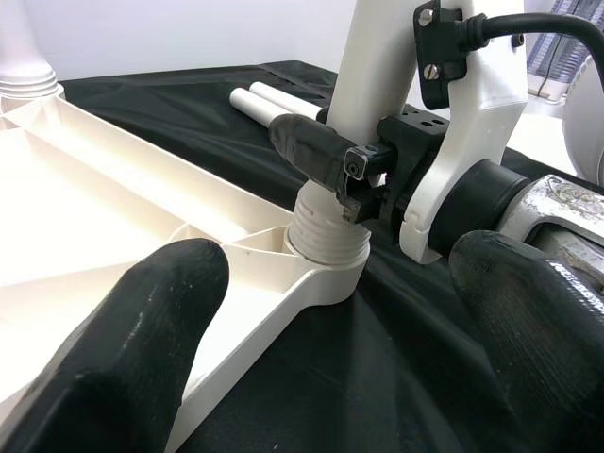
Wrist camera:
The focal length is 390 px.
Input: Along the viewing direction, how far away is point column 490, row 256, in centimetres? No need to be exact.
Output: around 8 cm
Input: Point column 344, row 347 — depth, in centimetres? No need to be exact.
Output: around 22 cm
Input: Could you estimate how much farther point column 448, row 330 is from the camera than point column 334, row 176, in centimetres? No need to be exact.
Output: around 6 cm
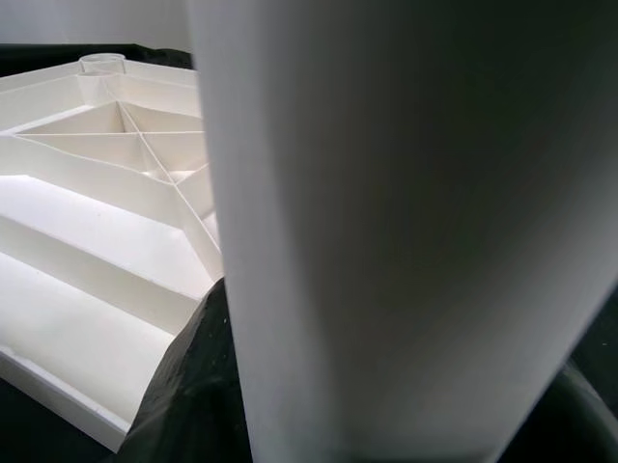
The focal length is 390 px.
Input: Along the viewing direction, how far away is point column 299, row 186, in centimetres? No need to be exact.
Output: around 5 cm
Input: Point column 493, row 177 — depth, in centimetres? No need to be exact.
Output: around 5 cm
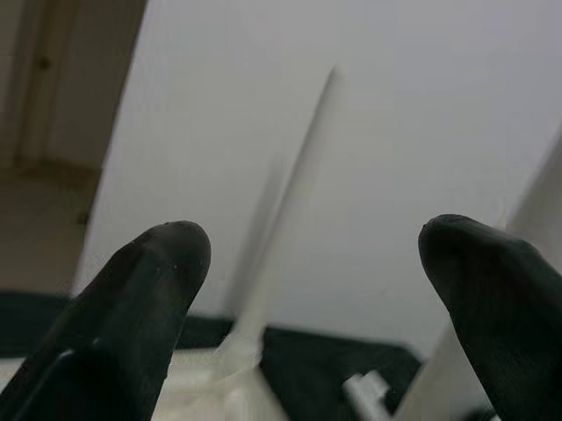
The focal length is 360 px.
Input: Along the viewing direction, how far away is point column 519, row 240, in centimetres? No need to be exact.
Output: around 8 cm
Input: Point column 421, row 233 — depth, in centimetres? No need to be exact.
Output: around 10 cm
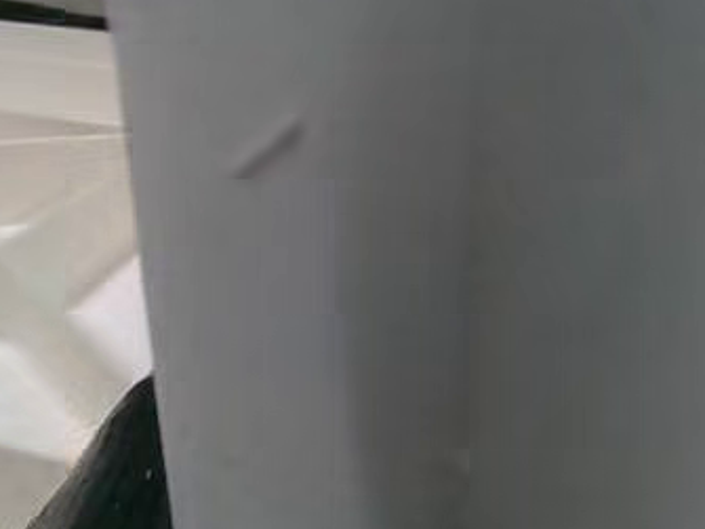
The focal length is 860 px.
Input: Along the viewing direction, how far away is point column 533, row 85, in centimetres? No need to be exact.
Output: around 5 cm
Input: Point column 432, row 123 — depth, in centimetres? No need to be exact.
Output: around 5 cm
